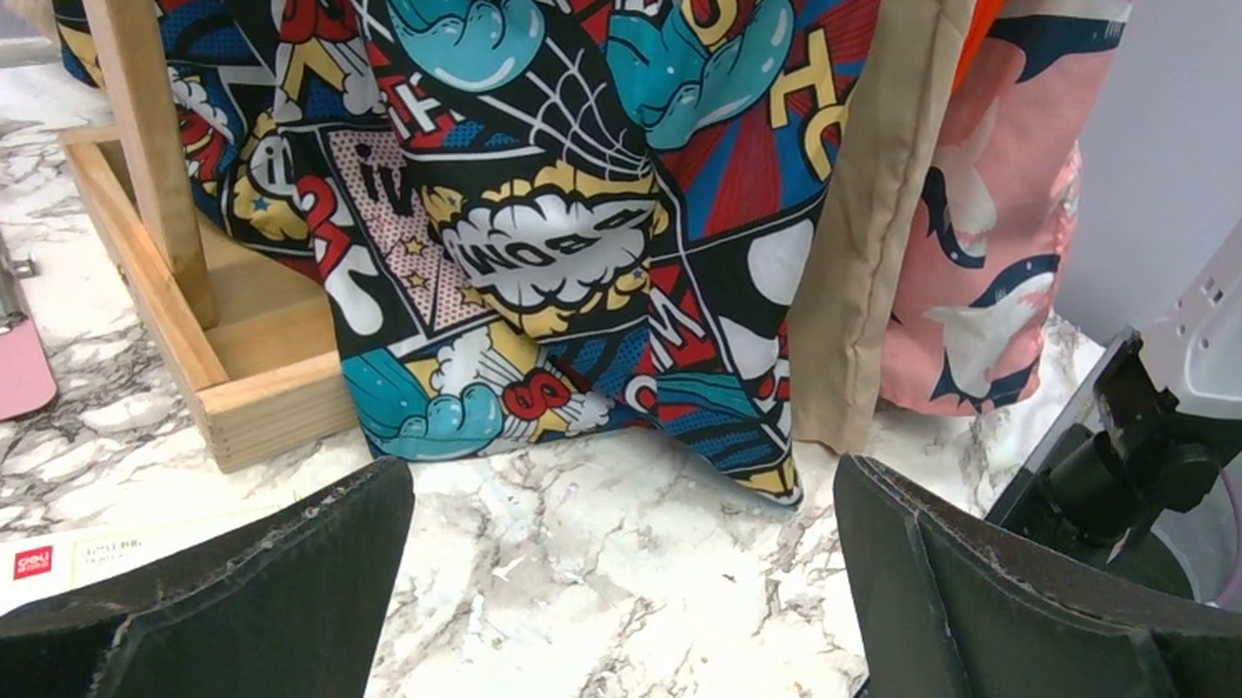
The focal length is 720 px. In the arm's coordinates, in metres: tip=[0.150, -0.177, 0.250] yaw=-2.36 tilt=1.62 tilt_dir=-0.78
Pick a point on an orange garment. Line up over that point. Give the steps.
Orange garment: pixel (986, 15)
Where the gripper would land: below the image
Error right in the image: about 0.178 m
Error up in the image: about 0.305 m
Image right, in the arm's axes = (cos(yaw), sin(yaw)) = (cos(-2.36), sin(-2.36)) = (-0.710, -0.704)
Image up, in the arm's axes = (-sin(yaw), cos(yaw)) = (0.704, -0.710)
Move = error right * image right + error up * image up = 0.178 * (-0.710, -0.704) + 0.305 * (0.704, -0.710) = (0.088, -0.342) m
Goal = tip + move = (0.150, -0.177) + (0.088, -0.342) = (0.238, -0.519) m
Length of the move = sqrt(0.088^2 + (-0.342)^2) = 0.353 m
Lined up to begin with (within 0.02 m)? 0.353 >= 0.02, so no
